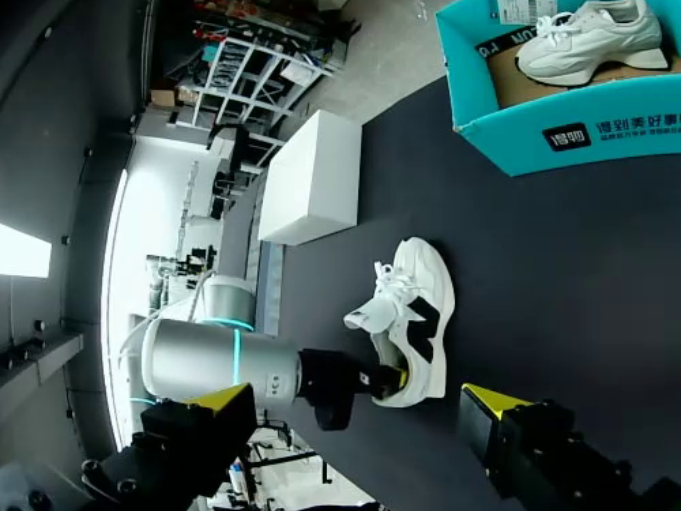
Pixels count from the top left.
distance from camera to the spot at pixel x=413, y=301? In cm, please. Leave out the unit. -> 44.8
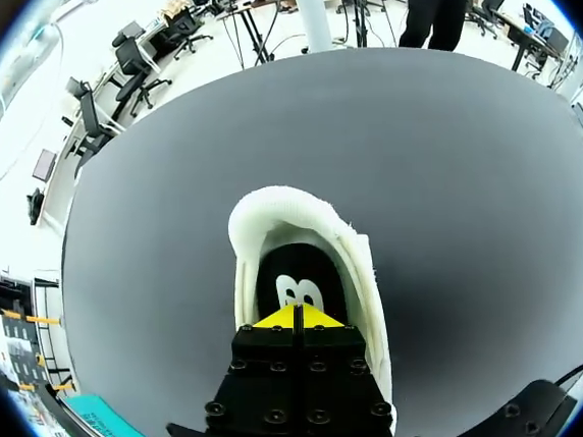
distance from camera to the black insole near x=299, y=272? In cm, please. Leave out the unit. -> 11.8
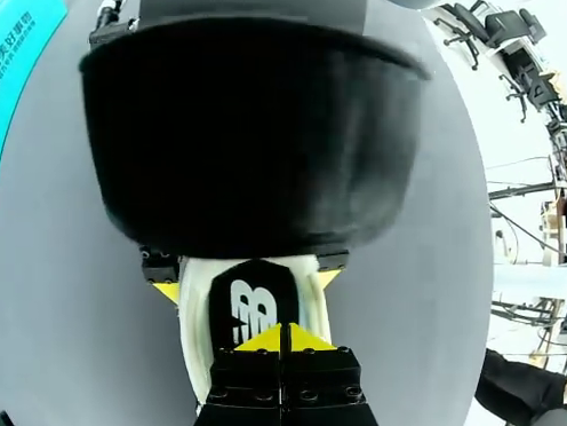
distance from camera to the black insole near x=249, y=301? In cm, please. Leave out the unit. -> 14.2
